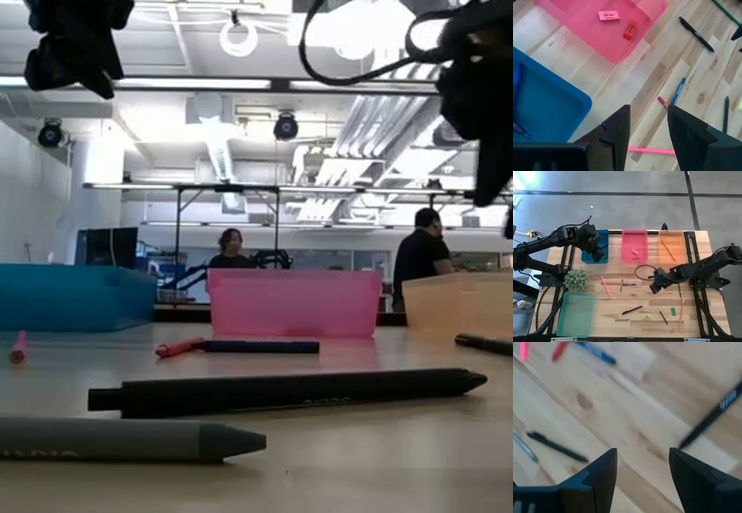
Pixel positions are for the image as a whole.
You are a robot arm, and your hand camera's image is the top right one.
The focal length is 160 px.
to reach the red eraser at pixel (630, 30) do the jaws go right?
no
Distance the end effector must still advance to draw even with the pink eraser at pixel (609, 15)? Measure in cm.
31.3
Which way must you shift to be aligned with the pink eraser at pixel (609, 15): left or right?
left
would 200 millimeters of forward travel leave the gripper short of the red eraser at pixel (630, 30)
yes
